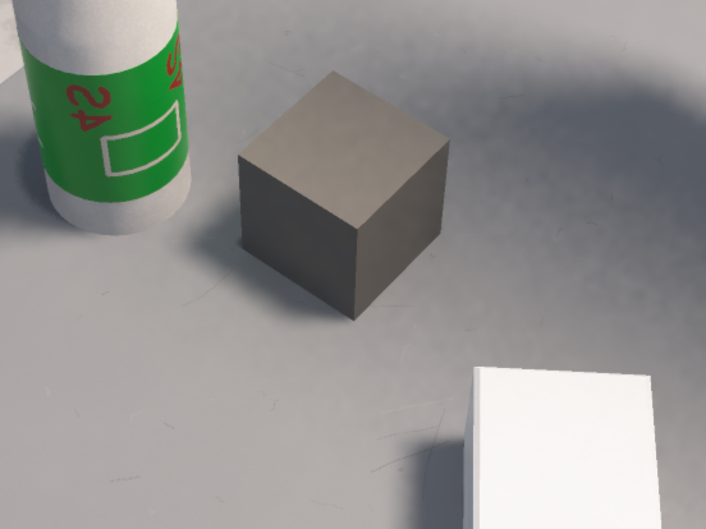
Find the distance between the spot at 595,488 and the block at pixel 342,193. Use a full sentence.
The 3D distance between the spot at 595,488 and the block at pixel 342,193 comes to 0.106 m.
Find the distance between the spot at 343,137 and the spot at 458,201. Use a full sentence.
The 3D distance between the spot at 343,137 and the spot at 458,201 comes to 0.056 m.
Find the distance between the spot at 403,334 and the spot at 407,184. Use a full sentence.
The 3D distance between the spot at 403,334 and the spot at 407,184 comes to 0.045 m.
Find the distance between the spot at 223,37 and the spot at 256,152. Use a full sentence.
The 3D distance between the spot at 223,37 and the spot at 256,152 comes to 0.097 m.
